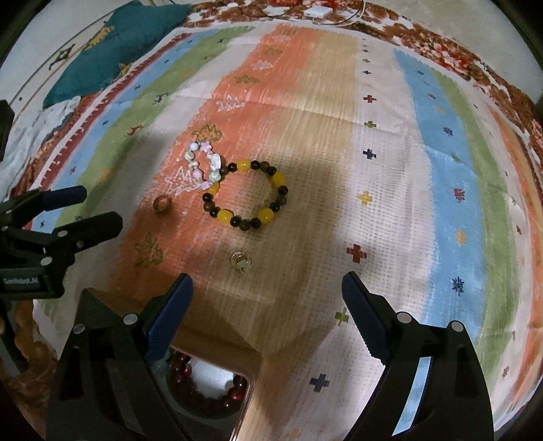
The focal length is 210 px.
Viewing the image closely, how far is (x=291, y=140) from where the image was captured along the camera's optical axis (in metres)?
0.22

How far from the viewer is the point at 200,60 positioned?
32.6 cm

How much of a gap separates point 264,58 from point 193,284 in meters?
0.39

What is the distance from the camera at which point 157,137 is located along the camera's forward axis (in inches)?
9.48

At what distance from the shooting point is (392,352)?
5.5 cm

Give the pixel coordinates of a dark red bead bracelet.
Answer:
(203, 387)

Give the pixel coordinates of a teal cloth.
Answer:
(112, 51)

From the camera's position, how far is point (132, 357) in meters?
0.05

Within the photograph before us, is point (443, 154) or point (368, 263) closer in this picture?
point (368, 263)

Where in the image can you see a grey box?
[217,400]

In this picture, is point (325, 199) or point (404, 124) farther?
point (404, 124)

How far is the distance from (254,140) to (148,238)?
0.516 feet

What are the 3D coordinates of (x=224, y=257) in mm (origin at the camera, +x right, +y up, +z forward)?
(-41, -31, 180)

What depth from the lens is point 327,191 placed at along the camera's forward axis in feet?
0.65

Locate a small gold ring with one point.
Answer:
(241, 263)

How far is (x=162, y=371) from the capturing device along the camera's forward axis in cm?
13.2

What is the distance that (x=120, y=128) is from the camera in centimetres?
26.3

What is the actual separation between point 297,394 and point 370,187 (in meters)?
0.20

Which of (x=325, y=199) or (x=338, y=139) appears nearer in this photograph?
(x=325, y=199)

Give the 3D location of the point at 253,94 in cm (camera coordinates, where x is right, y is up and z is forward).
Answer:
(-2.5, 18.3, 26.0)

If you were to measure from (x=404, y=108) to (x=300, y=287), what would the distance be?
0.30m

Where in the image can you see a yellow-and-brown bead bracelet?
(245, 195)

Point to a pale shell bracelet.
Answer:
[203, 166]
